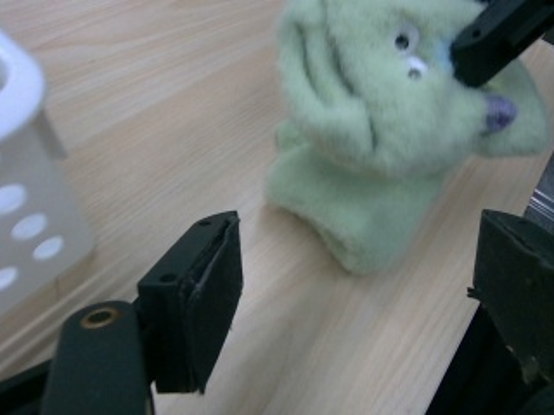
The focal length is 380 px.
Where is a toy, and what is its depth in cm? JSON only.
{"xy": [388, 123], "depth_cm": 11.8}
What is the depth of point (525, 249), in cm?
7.7
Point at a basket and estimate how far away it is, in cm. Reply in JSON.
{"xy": [28, 237], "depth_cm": 11.2}
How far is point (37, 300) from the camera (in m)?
0.134
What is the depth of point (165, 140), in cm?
18.5
